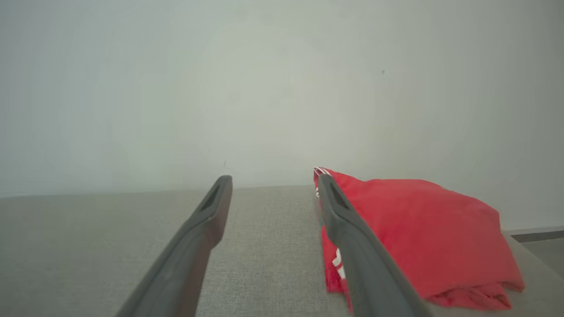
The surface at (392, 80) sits 48.2 cm from the camera.
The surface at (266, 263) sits 24.8 cm from the camera.
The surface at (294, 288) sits 21.9 cm from the camera.
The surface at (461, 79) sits 47.8 cm from the camera.
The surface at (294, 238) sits 28.3 cm from the camera.
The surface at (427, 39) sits 44.7 cm from the camera.
